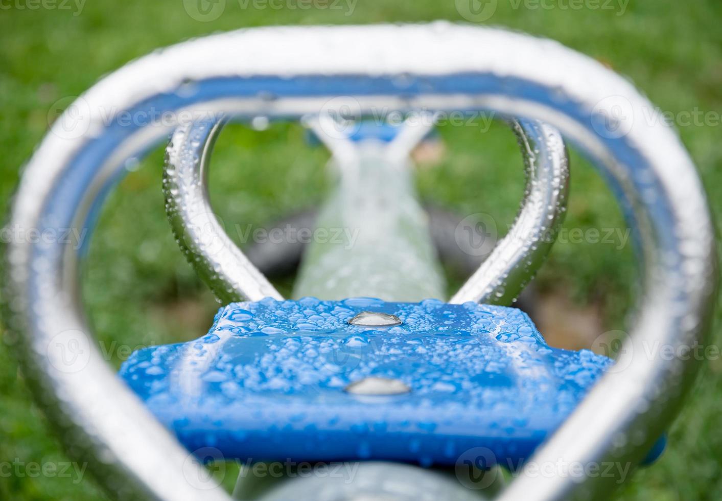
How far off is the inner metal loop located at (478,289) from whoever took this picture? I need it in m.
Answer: 0.683 m
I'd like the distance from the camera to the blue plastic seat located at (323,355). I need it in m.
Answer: 0.524 m
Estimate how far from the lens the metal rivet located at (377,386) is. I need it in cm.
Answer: 49.3 cm
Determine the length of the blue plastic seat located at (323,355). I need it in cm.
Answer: 22.8 cm
